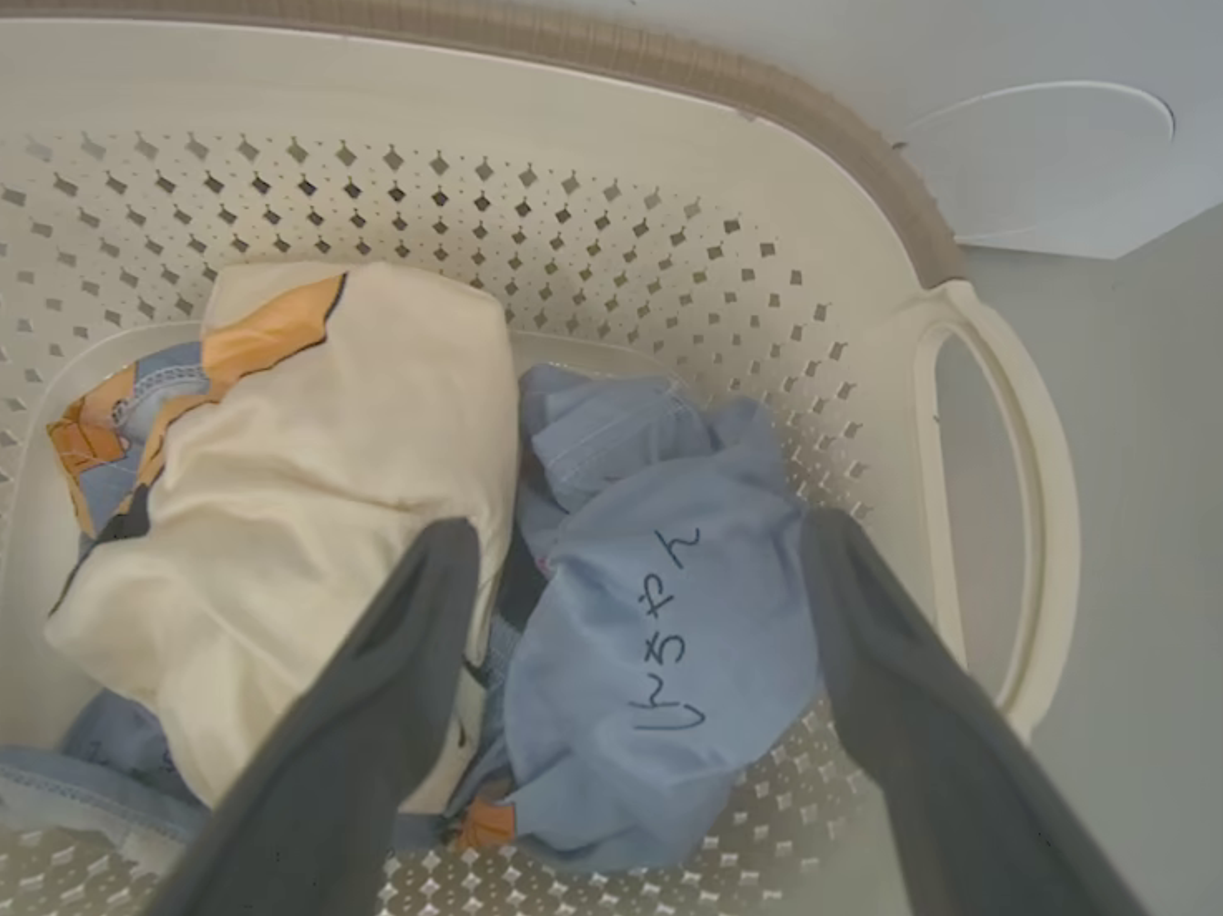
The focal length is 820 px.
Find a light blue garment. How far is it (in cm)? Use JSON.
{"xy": [659, 687], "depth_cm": 20.1}
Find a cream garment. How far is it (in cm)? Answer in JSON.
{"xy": [350, 447], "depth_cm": 20.9}
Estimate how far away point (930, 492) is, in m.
0.206
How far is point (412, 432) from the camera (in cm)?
22.0
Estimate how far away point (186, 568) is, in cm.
19.5
